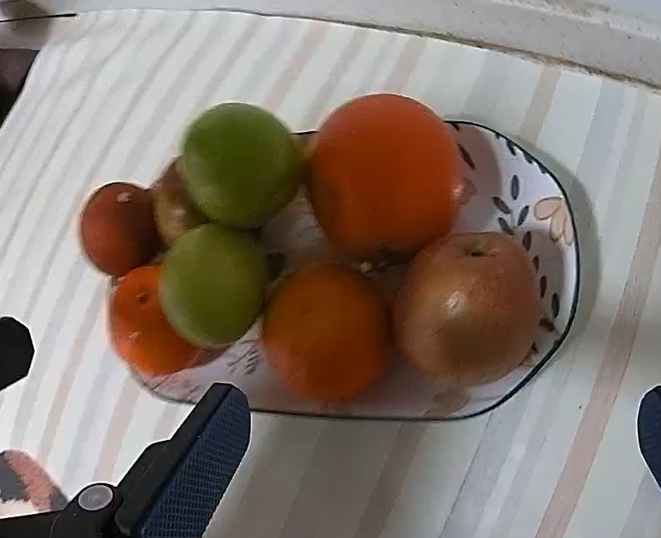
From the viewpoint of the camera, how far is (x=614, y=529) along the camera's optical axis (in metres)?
0.198

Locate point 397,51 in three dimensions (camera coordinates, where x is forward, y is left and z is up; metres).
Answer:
(0.329, -0.042, 0.149)

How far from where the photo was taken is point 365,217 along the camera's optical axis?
0.218m

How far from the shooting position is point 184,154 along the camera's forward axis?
226 millimetres

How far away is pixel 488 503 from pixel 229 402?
171mm

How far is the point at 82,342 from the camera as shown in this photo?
34.4 centimetres

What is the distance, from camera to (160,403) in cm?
30.6

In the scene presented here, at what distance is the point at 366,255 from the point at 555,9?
7.28 inches

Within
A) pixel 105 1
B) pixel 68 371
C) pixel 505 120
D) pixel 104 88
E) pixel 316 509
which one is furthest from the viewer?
pixel 105 1

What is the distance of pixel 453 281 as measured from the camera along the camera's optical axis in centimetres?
18.9

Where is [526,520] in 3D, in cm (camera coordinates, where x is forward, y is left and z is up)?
(21.6, -8.9, -12.5)

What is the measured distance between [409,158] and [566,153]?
11.5 centimetres

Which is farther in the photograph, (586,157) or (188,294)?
(586,157)

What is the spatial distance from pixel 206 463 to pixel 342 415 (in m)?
0.167

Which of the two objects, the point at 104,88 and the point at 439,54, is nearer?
the point at 439,54

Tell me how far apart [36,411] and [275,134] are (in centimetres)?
29.5

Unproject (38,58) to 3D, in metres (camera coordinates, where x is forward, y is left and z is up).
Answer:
(0.512, 0.369, 0.241)

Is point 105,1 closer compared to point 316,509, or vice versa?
point 316,509

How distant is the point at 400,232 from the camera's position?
21.8cm

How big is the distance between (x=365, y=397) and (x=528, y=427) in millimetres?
82

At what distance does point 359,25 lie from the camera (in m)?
0.352

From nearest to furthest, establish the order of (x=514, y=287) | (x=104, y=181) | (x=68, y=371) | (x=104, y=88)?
(x=514, y=287) < (x=68, y=371) < (x=104, y=181) < (x=104, y=88)

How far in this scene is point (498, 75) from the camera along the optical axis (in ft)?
0.973
